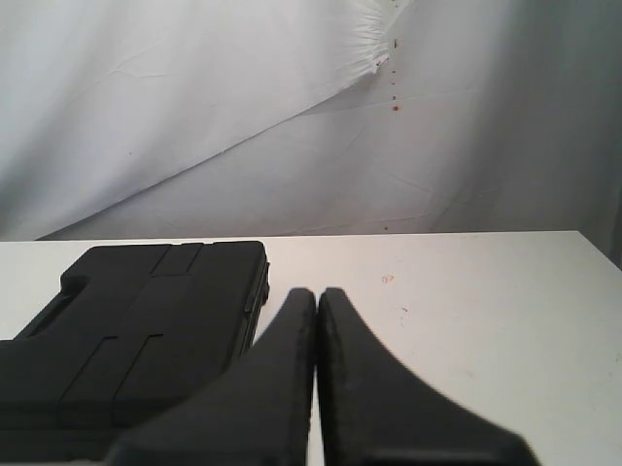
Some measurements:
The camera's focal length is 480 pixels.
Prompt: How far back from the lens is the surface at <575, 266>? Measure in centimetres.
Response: 60.3 cm.

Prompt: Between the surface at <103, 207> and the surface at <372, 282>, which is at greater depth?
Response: The surface at <103, 207>.

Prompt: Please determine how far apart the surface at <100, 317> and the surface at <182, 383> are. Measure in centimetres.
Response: 13.2 cm.

